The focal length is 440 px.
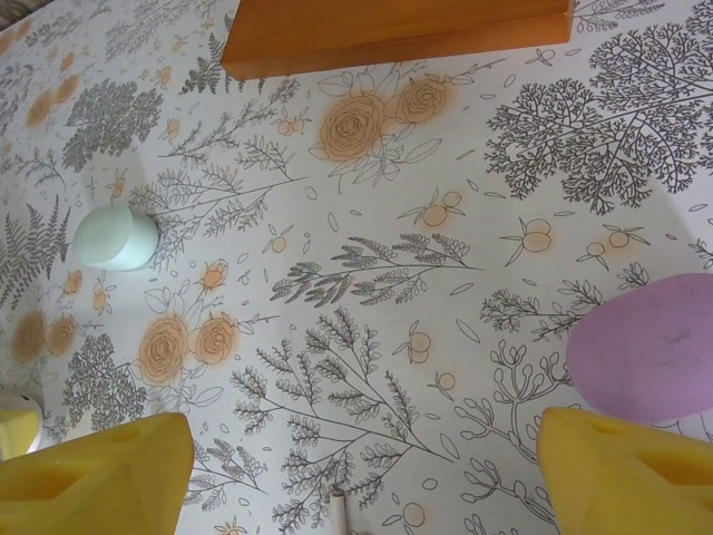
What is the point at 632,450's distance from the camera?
7.0 centimetres

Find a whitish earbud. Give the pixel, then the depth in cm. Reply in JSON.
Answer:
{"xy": [337, 512], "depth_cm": 18.4}

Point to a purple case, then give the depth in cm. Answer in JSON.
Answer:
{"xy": [652, 347], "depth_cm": 13.5}

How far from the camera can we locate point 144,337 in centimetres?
27.2

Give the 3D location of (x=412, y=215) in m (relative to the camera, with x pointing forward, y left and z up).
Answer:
(0.213, -0.026, 0.025)

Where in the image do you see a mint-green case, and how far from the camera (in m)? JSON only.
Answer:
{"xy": [115, 236], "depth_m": 0.272}

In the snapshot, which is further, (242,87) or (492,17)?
(242,87)

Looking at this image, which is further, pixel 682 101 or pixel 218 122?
pixel 218 122

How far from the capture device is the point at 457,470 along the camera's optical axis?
173 mm

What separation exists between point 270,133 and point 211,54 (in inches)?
4.24

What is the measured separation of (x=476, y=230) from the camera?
0.20 m

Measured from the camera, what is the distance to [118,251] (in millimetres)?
268

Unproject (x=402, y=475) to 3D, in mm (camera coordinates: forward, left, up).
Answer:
(182, -18, -87)

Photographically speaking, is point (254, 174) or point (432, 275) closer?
point (432, 275)

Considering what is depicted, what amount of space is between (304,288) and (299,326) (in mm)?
20

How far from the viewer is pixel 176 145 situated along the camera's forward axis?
312mm

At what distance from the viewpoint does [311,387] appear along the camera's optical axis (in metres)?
0.21

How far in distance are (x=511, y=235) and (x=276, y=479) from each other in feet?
0.52

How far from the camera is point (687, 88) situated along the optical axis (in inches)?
6.87
